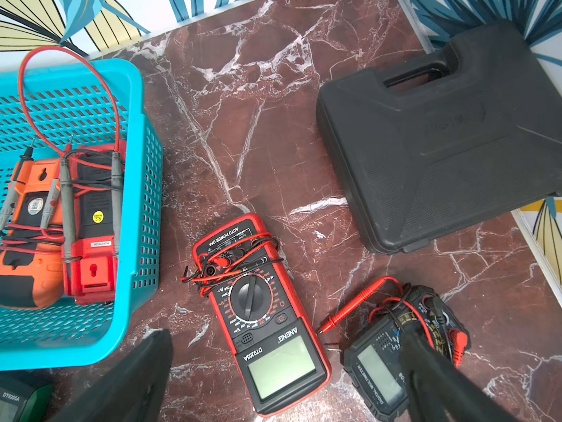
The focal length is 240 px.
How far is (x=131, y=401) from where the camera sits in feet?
0.248

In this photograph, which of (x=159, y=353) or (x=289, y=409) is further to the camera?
(x=289, y=409)

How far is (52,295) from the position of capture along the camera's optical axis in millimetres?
270

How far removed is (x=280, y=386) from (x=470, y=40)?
1.320ft

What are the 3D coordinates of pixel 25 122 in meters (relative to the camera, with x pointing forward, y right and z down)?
(0.293, -0.319, -0.102)

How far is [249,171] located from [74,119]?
8.75 inches

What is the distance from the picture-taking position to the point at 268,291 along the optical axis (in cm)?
25.7

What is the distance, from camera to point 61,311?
271 millimetres

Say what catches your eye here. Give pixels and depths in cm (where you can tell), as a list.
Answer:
- red multimeter [263,314]: 25.3 cm
- black hard case [454,139]: 23.9 cm
- teal basket [147,204]

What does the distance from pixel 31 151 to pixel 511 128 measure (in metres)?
0.561

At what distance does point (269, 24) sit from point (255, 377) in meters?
0.442

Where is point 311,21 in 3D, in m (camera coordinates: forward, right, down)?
(0.357, 0.046, -0.268)

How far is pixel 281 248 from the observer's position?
11.72 inches

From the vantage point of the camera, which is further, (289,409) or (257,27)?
(257,27)

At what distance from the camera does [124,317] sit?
19.2 centimetres

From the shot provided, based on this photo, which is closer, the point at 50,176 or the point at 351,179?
the point at 351,179

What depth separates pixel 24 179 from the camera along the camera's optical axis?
0.294m

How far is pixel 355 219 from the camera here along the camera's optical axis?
0.279 m
